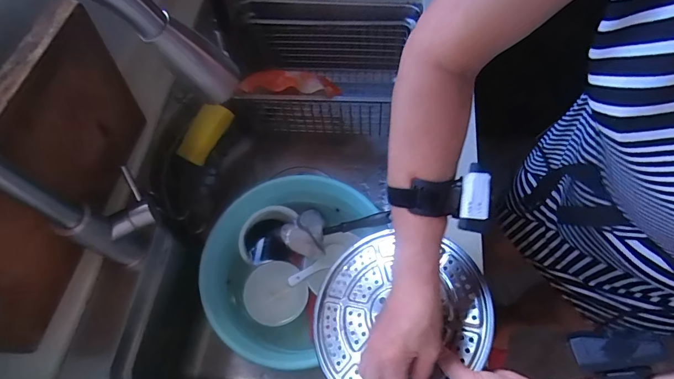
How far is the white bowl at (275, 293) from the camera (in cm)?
67.6
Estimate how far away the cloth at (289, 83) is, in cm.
69.5
